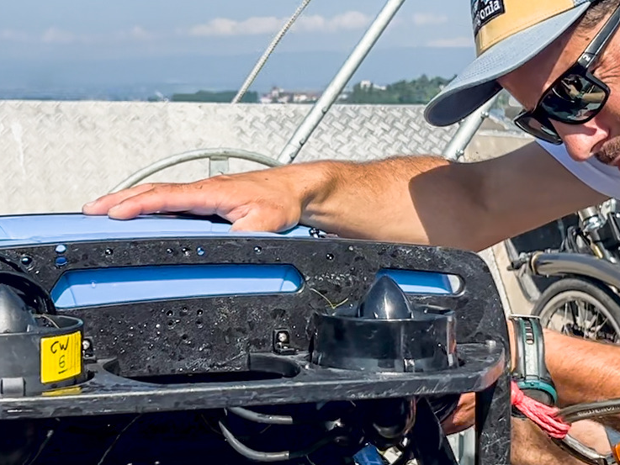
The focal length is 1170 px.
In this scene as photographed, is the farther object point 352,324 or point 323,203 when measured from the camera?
point 323,203

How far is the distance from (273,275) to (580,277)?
3025 millimetres

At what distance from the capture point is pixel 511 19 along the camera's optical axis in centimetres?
194

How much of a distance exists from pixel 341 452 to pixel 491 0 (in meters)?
0.83

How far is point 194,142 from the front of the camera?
522cm

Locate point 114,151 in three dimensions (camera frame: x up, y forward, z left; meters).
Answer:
(0.35, 5.17, 0.85)

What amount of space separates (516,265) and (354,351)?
3.44m

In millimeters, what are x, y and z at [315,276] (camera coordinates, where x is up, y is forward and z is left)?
(-56, 1501, -8)

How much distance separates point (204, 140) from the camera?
17.2 ft

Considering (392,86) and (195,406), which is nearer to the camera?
(195,406)

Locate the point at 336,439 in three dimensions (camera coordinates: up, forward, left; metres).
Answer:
(-0.28, 1.58, -0.04)

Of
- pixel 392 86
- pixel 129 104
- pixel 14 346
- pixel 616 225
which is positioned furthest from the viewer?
pixel 392 86

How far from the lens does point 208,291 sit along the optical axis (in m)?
1.49

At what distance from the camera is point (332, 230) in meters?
2.59

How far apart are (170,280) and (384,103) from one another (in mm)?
4250

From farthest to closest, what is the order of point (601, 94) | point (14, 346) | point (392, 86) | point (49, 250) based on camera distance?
point (392, 86), point (601, 94), point (49, 250), point (14, 346)

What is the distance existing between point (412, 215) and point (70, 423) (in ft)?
4.53

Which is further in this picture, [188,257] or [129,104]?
[129,104]

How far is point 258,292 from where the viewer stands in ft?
4.92

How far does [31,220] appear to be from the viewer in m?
1.66

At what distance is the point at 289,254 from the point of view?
148 cm

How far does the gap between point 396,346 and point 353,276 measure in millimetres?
240

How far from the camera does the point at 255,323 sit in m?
1.49
